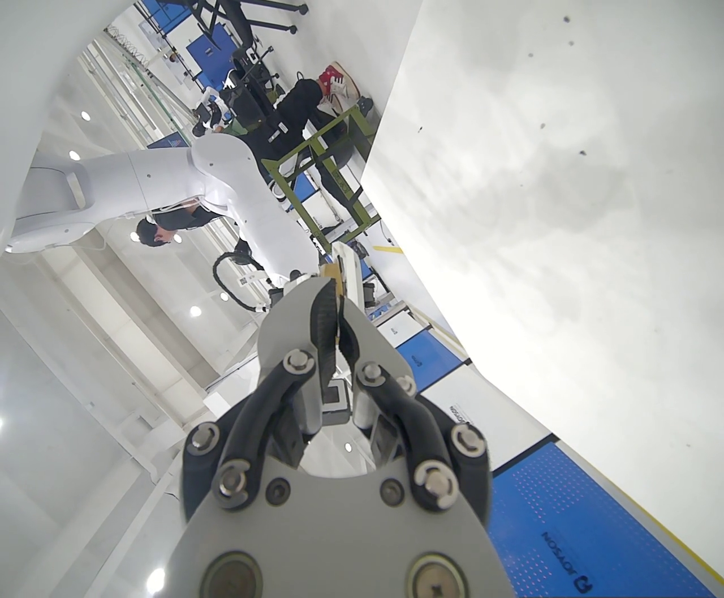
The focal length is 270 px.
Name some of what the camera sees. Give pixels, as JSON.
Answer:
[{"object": "lock", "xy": [336, 276]}]

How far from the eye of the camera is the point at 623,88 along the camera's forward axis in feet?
0.338

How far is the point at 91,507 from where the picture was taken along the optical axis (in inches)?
125.74

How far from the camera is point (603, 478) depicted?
1.636 meters

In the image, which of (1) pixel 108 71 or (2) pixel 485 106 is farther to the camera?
(1) pixel 108 71

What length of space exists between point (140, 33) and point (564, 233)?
667.3 centimetres

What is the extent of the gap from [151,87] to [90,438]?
18.428 feet

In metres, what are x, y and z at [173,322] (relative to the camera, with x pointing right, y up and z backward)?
(-2.955, -0.356, -4.682)

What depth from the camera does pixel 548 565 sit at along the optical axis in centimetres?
142.7

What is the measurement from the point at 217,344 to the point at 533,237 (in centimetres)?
560.2

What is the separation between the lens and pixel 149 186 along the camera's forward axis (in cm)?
41.6

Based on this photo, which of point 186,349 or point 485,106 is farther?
point 186,349

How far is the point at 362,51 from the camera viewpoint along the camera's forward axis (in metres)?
1.367

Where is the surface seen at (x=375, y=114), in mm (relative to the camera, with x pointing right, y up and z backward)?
(212, 1185, -1671)

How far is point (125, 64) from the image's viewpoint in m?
4.146

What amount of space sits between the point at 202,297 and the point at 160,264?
87.4 cm

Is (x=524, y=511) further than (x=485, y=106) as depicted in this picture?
Yes

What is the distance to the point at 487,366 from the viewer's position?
2.000 feet
